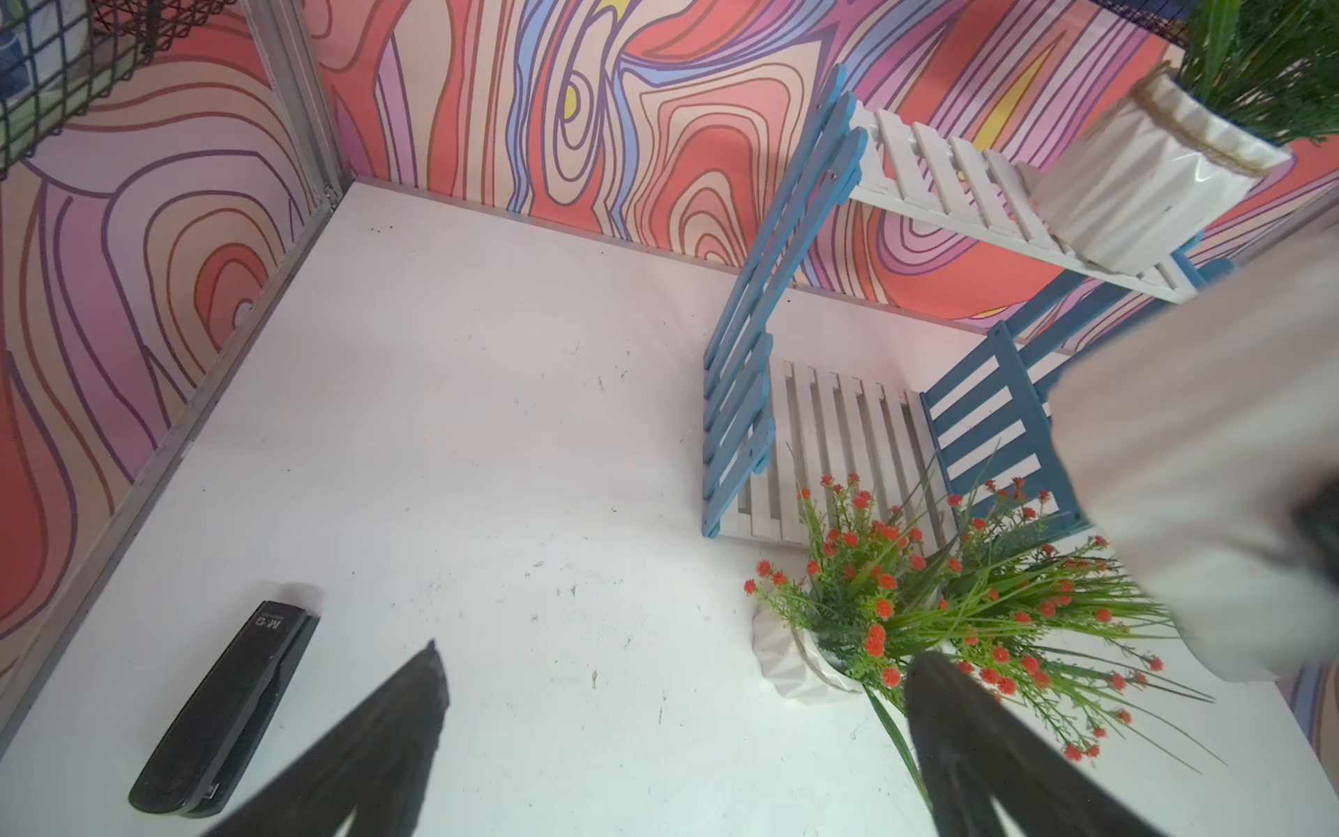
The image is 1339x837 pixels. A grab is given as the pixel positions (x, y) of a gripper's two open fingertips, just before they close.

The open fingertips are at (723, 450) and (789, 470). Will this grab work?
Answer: Yes

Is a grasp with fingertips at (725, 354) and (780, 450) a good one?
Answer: No

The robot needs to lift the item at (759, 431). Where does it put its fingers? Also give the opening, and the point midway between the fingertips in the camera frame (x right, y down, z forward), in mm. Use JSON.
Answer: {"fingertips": [[724, 377], [780, 395]], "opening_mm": 46, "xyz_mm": [62, -18, 359]}

